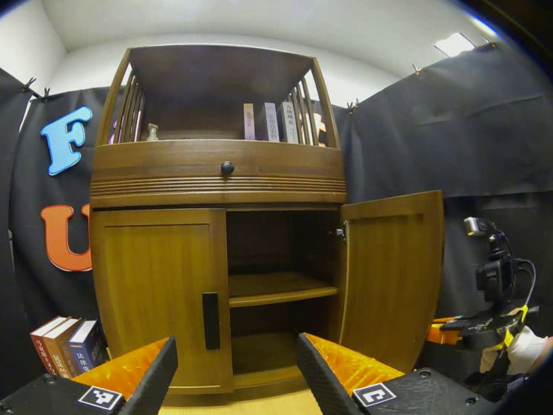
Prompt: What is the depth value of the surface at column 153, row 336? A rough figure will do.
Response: Approximately 36 centimetres

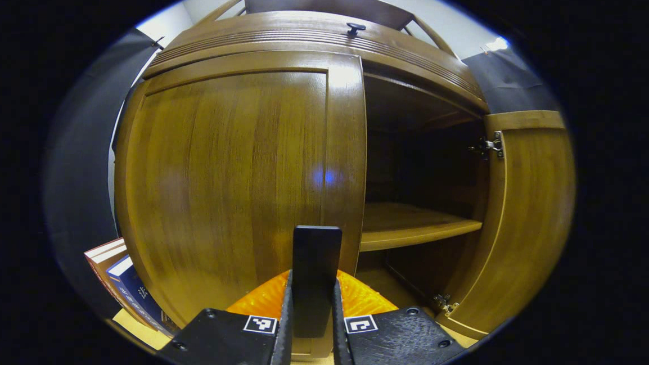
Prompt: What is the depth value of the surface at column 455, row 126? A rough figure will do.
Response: Approximately 27 centimetres

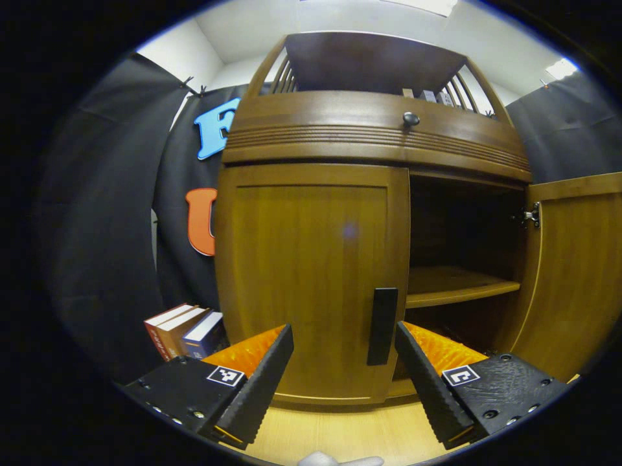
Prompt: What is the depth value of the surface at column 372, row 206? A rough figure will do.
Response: Approximately 25 centimetres

